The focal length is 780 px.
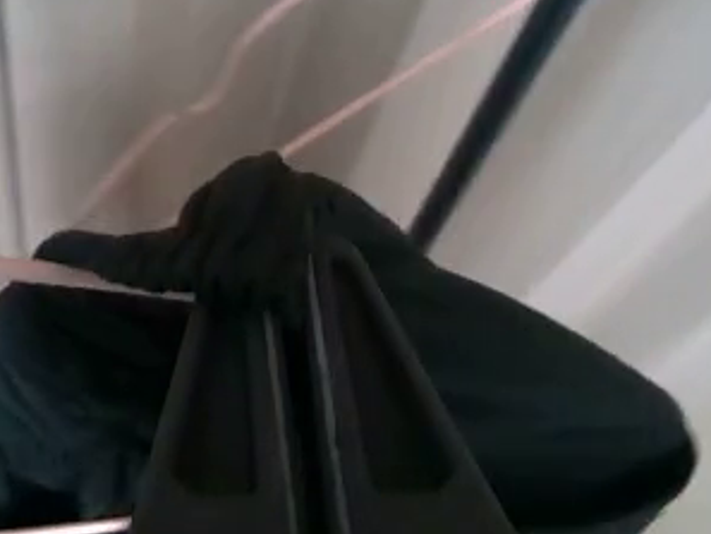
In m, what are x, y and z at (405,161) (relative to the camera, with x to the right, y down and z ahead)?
(0.047, -0.107, 0.811)

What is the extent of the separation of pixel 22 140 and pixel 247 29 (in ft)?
1.113

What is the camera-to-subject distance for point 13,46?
2.532ft

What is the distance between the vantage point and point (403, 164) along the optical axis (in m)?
0.814

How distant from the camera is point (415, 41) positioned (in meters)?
0.687

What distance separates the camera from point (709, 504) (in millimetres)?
1196

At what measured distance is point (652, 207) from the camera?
0.787 m

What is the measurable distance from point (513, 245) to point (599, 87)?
0.220 metres

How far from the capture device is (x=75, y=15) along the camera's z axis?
752mm

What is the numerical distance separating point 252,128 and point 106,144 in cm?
19.8

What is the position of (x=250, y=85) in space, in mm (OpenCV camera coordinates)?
(-109, -186, 784)

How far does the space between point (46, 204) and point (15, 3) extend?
314 millimetres

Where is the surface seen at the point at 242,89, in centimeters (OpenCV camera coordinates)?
(-11.8, -18.3, 79.1)

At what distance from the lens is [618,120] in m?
0.715

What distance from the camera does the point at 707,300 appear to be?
34.05 inches

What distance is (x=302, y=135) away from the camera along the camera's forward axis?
0.810 metres

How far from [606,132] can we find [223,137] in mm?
381
